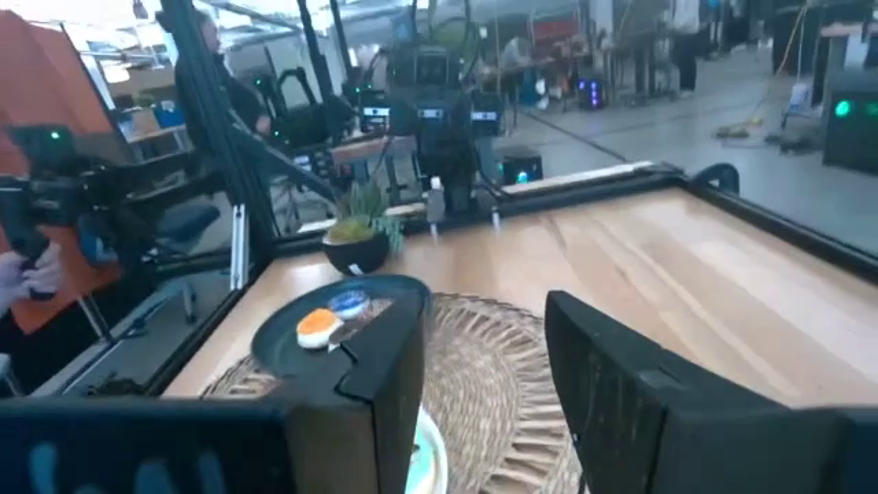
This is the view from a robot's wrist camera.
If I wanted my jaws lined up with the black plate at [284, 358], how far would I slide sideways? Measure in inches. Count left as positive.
6.6
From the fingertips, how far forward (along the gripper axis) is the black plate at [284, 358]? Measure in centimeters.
28.8
